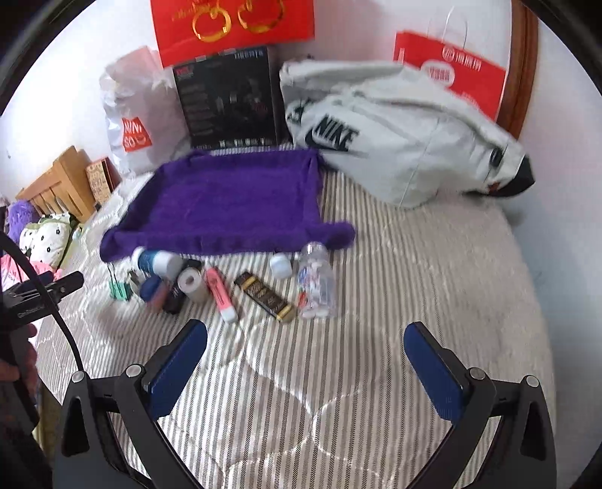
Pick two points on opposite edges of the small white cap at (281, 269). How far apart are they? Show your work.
Actual size ≈ 2.9 cm
Edge pixels: (277, 253), (284, 278)
Size in the image = √((284 − 277)² + (278 − 253)²) = 26 px
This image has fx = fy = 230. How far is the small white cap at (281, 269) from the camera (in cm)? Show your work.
Depth = focal length × actual size ÷ size in the image = 230 × 2.9 ÷ 26 = 25.7 cm
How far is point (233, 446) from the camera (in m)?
0.157
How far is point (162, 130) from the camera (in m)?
0.382
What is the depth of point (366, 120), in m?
0.284
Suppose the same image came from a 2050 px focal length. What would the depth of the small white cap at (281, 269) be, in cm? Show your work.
Depth = focal length × actual size ÷ size in the image = 2050 × 2.9 ÷ 26 = 228.7 cm
